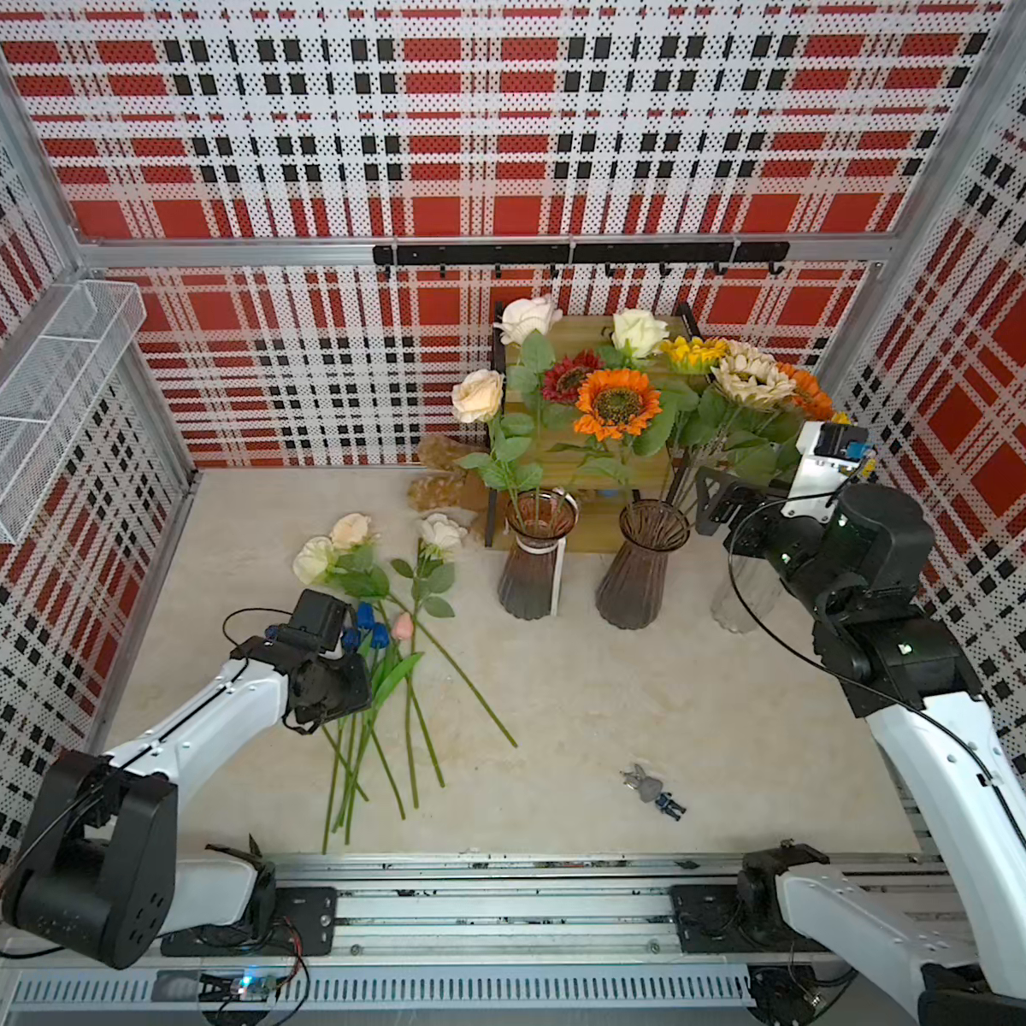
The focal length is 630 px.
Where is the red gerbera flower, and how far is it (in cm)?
(561, 378), 79.2 cm
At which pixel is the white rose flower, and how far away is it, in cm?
(639, 333), 80.1 cm
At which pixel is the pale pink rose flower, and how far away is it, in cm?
(529, 321), 79.6 cm
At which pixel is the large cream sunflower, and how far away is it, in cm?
(747, 371), 75.6 cm
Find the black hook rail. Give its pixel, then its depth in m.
(429, 254), 0.902 m
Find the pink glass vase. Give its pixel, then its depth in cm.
(539, 521), 93.5 cm
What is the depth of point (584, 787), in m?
0.863
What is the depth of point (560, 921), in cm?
76.5
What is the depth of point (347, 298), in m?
1.002
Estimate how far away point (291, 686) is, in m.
0.628
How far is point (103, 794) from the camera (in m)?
0.460
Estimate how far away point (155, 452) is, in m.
1.185
